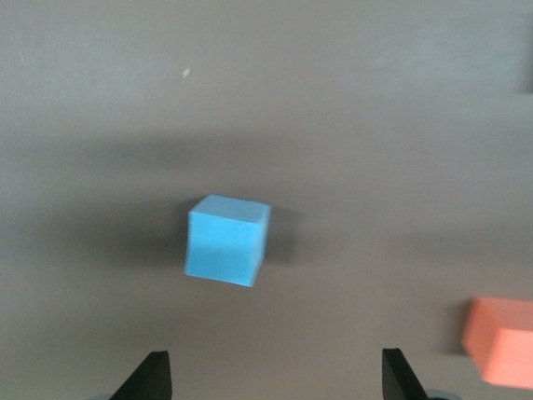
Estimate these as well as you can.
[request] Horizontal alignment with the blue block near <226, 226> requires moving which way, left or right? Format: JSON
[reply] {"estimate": "left"}
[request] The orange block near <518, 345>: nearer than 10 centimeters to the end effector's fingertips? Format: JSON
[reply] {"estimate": false}
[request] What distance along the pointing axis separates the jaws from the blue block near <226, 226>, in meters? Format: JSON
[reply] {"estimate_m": 0.128}
